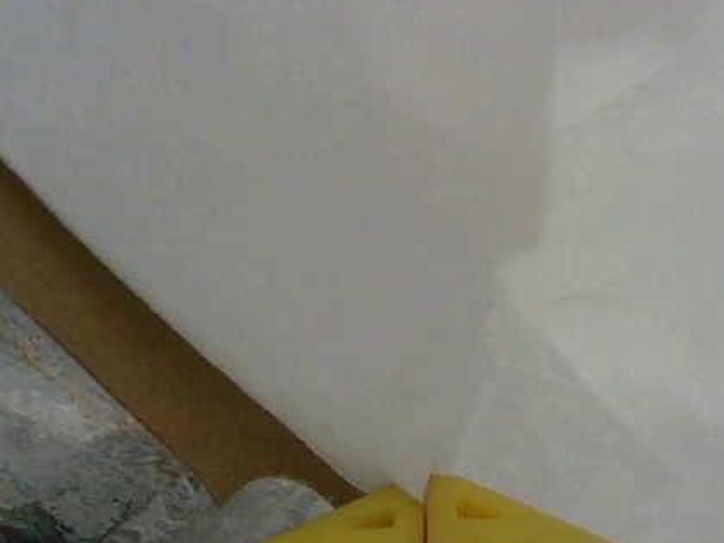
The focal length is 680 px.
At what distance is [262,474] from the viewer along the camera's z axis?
155 millimetres

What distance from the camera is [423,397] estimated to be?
14.3cm

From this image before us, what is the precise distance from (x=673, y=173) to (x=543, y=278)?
33mm

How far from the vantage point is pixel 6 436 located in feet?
0.514

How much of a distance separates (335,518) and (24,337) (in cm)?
9.8

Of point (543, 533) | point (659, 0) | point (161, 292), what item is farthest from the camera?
point (161, 292)

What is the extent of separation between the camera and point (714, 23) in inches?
4.84

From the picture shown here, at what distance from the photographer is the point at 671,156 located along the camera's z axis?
0.426ft

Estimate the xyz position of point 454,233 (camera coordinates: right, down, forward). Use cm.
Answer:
(1.9, -0.8, 13.7)

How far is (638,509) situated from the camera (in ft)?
0.467

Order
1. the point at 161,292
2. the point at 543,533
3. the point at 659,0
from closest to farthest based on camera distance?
the point at 543,533
the point at 659,0
the point at 161,292

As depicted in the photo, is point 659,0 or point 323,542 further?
point 659,0

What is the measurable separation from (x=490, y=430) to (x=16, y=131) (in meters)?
0.113

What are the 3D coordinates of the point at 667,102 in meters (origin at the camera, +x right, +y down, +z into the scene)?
(0.060, -0.033, 0.128)

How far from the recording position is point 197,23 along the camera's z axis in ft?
0.425

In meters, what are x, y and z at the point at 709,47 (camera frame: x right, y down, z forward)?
(0.067, -0.044, 0.124)

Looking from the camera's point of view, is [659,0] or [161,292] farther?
[161,292]

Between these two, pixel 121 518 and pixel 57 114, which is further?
pixel 121 518

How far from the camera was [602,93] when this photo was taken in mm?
128

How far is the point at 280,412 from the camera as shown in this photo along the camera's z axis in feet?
0.493

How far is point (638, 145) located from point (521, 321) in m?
0.043

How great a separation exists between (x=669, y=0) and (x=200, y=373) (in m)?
0.123

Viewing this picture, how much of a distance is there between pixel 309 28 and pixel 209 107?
0.082 feet
